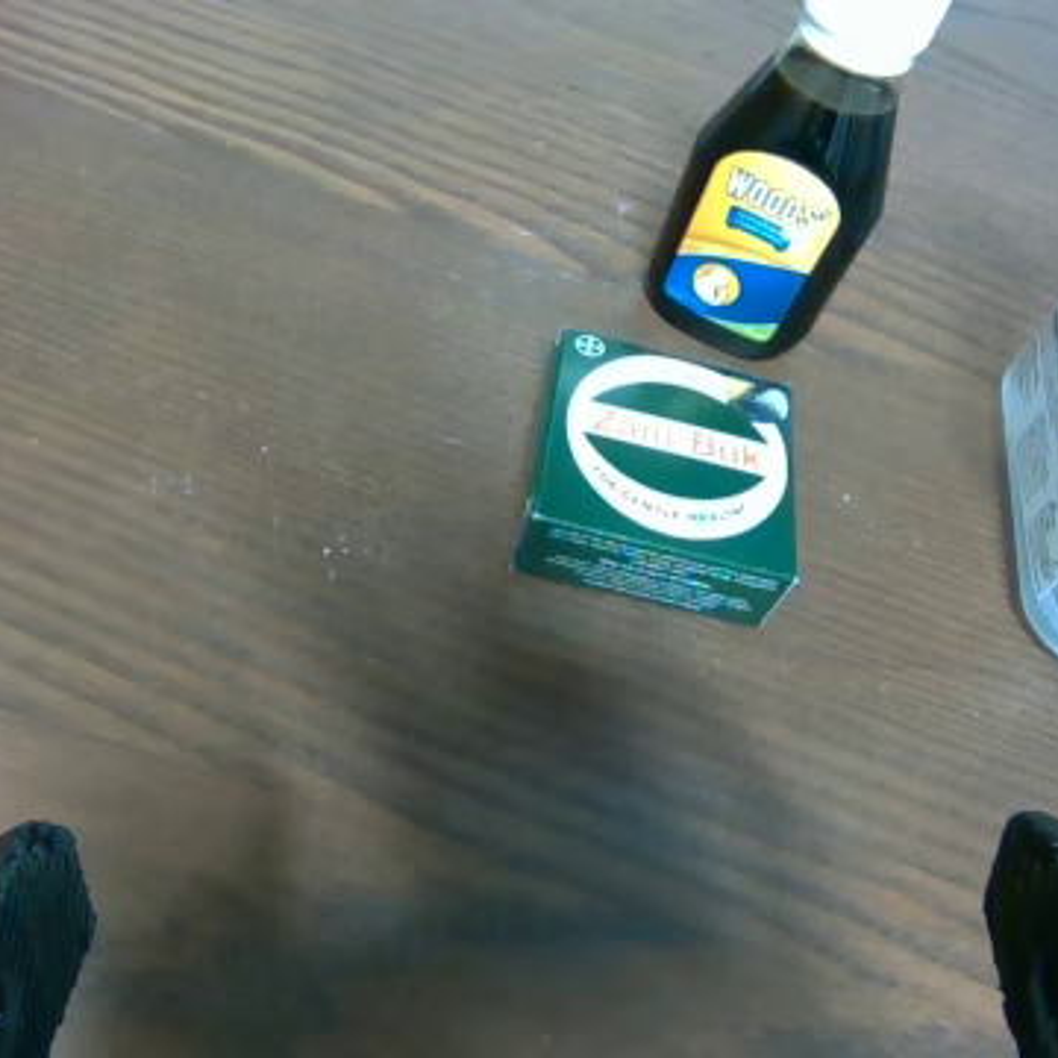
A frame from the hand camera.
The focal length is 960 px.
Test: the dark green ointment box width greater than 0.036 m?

Yep

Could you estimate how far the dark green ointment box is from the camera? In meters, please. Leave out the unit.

0.225

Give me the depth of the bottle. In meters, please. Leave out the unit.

0.249

